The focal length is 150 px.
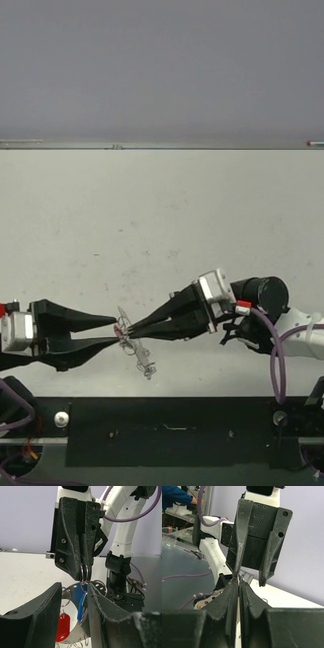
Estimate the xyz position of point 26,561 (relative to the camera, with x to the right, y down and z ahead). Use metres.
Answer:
(-0.305, -0.031, 0.818)

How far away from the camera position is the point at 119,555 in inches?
19.98

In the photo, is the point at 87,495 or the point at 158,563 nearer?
the point at 87,495

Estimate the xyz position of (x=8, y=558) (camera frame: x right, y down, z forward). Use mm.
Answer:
(-427, -53, 858)

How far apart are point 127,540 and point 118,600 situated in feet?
0.709

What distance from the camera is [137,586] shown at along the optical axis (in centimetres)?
60.5

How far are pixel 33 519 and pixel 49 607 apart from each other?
86.1 centimetres

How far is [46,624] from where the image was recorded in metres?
0.084

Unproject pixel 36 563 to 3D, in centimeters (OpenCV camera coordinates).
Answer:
(-24.5, -2.1, 80.0)

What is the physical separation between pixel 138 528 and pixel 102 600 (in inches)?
30.10

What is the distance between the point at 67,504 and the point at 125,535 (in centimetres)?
32.5

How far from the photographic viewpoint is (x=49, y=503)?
0.787 metres

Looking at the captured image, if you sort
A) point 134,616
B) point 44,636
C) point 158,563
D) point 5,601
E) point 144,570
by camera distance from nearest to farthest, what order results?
point 134,616, point 44,636, point 5,601, point 144,570, point 158,563

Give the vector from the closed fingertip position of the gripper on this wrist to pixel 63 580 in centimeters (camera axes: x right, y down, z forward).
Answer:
(-7.2, 4.4, 50.6)

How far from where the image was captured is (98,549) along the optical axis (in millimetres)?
343

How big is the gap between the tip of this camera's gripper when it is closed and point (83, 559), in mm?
42

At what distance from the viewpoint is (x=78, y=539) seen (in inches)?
8.08

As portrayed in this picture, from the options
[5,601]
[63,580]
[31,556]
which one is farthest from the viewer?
[31,556]

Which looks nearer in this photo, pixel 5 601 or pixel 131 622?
pixel 131 622

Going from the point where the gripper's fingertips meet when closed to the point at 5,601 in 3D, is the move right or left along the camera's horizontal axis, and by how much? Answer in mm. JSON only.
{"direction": "left", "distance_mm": 290}

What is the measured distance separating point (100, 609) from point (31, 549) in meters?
0.961

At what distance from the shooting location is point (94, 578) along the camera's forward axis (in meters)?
0.659

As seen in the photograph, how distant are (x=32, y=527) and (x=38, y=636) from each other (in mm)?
900

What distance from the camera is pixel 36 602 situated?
0.297 feet

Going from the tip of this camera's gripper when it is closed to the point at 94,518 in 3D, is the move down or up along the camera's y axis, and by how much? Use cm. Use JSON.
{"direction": "up", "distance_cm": 8.7}

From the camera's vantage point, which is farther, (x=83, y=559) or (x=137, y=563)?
(x=137, y=563)

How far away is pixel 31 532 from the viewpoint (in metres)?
0.902
